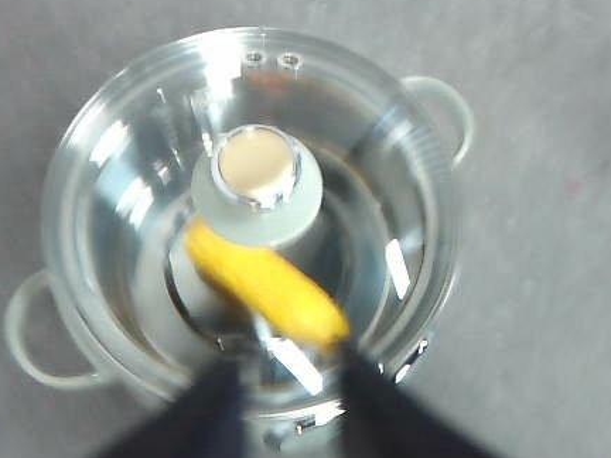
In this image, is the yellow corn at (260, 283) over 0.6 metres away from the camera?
No
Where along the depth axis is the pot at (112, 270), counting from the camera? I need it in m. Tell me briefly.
The distance between the lens and the pot at (112, 270) is 0.391 metres.
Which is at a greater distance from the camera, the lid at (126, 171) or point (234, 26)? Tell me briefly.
Of the lid at (126, 171) and point (234, 26), the more remote from the camera is point (234, 26).
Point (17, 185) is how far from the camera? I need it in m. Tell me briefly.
The estimated depth of point (17, 185) from the camera is 0.527 metres.
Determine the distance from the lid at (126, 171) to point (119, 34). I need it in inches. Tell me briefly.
The vector from the lid at (126, 171) to point (119, 34) has a length of 9.1 inches.
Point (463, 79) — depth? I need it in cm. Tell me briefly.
Looking through the camera, point (463, 79) is about 57.9 centimetres away.
